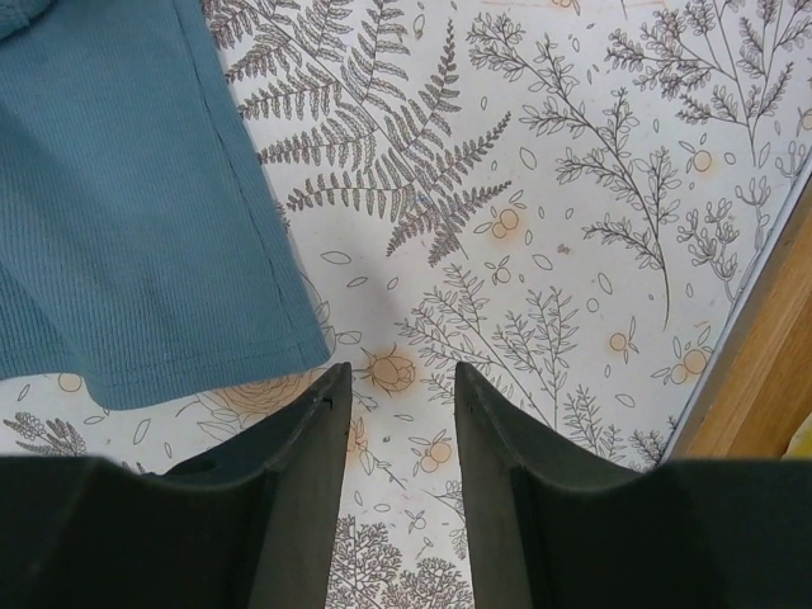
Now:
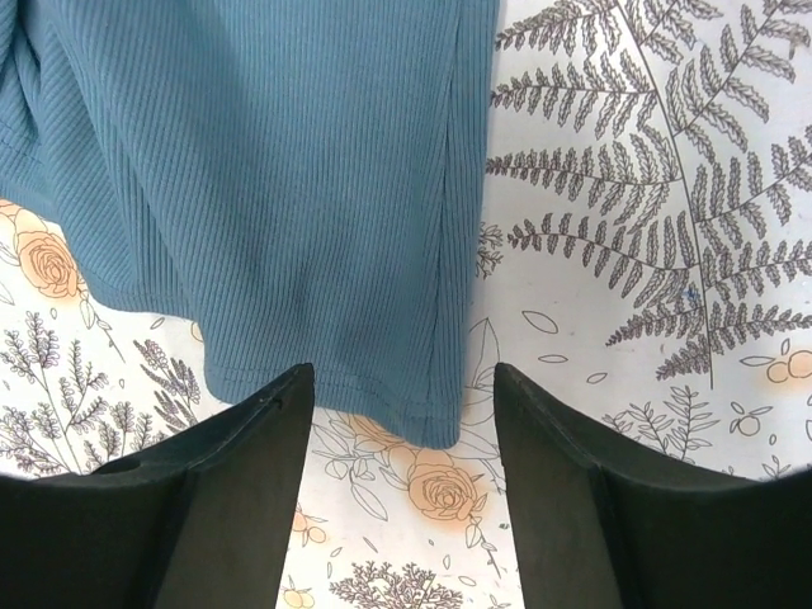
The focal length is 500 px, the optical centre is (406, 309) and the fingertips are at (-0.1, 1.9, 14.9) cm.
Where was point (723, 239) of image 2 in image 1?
[421, 156]
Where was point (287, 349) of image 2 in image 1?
[158, 340]
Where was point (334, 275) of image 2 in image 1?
[175, 268]
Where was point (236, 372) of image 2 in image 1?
[121, 375]
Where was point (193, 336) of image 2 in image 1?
[62, 389]
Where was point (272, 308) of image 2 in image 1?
[132, 307]
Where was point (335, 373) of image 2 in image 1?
[210, 354]
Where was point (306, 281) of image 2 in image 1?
[153, 276]
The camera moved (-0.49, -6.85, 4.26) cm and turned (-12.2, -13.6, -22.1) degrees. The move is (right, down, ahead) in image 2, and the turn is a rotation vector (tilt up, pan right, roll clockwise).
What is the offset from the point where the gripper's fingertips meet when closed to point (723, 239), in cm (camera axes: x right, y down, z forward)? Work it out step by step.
Same point in image 1: (421, 156)
Lens distortion: small
Without the rotation = (421, 156) rotated by (12.2, 13.6, 22.1) degrees = (637, 65)
Shift in y = 65 − 239 = -174 px
Pixels from centre = 65 − 309 = -244 px
Depth = (focal length × move down − pixels from centre × move ahead) / shift = (500 × (-6.85) − (-244) × 4.26) / (-174) = (-3425 − (-1039.44)) / (-174) = -2385.56 / (-174) = 13.7 cm
Right of the camera = (x − centre x) × depth / focal length = (723 − 406) × 13.7 / 500 = 8.7 cm
Down from the camera = (y − centre y) × depth / focal length = (239 − 309) × 13.7 / 500 = -1.9 cm
From the fingertips = (right, down, depth) − fingertips = (8.7, -1.9, 13.7) − (-0.1, 1.9, 14.9) = (8.8, -3.8, -1.2) cm
If I closed now, would that point be between the fingertips? no
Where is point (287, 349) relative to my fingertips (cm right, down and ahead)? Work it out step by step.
Same point in image 1: (158, 340)
Lens distortion: small
Without the rotation = (158, 340) rotated by (12.2, 13.6, 22.1) degrees = (312, 168)
Shift in y = 168 − 349 = -181 px
Pixels from centre = 168 − 309 = -141 px
Depth = (focal length × move down − pixels from centre × move ahead) / shift = (500 × (-6.85) − (-141) × 4.26) / (-181) = (-3425 − (-600.66)) / (-181) = -2824.34 / (-181) = 15.6 cm
Right of the camera = (x − centre x) × depth / focal length = (287 − 406) × 15.6 / 500 = -3.7 cm
Down from the camera = (y − centre y) × depth / focal length = (349 − 309) × 15.6 / 500 = 1.2 cm
From the fingertips = (right, down, depth) − fingertips = (-3.7, 1.2, 15.6) − (-0.1, 1.9, 14.9) = (-3.6, -0.7, 0.7) cm
If I closed now, would that point be between the fingertips? maybe
